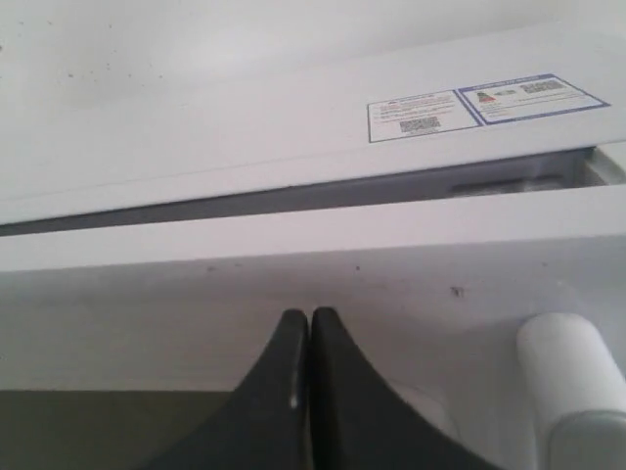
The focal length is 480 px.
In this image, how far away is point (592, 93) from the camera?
204mm

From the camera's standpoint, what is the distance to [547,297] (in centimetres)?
11.9

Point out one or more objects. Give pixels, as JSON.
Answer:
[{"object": "handle", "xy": [571, 362]}]

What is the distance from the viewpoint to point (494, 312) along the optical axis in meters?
0.123

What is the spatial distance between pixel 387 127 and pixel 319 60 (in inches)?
10.02

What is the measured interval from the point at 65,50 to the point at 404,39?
0.321m

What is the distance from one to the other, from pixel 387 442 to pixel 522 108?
0.581ft

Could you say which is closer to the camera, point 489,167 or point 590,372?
point 590,372

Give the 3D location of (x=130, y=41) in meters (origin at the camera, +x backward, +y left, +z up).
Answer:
(-0.459, 0.171, 0.163)

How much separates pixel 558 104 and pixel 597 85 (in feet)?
0.091

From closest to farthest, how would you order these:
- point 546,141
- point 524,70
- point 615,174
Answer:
point 615,174
point 546,141
point 524,70

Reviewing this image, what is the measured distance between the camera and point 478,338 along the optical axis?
0.418 feet

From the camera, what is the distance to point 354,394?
76 millimetres

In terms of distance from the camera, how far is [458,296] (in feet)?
0.400

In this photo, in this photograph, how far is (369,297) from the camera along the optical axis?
0.412ft

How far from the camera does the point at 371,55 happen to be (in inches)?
16.84

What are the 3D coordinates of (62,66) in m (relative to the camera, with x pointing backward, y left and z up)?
(-0.475, 0.243, 0.144)

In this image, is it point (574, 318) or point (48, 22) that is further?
point (48, 22)
